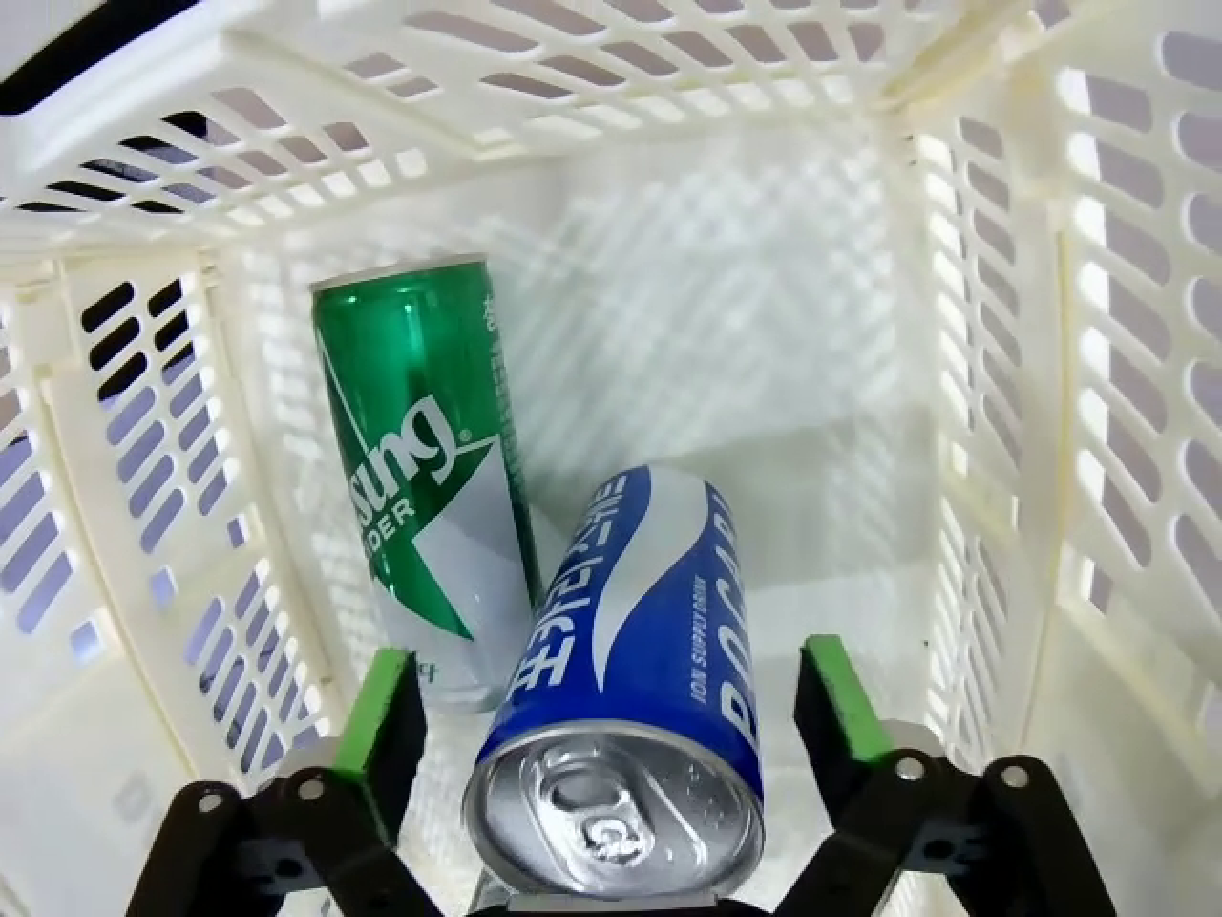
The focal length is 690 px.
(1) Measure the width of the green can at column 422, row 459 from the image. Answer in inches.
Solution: That'd be about 1.9in.
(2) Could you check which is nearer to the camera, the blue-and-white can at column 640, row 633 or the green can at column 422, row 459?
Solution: The closer one is the blue-and-white can.
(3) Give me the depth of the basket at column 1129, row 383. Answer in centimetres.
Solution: Roughly 9.0cm.
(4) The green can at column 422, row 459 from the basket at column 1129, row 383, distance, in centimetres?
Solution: About 15.9cm apart.
